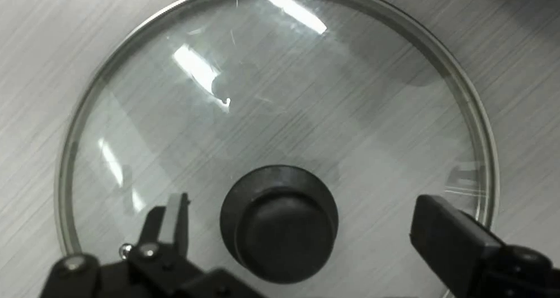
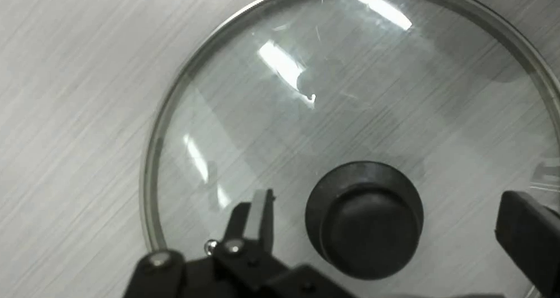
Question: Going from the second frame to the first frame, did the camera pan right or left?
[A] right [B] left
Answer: [A] right

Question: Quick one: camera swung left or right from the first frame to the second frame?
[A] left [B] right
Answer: [A] left

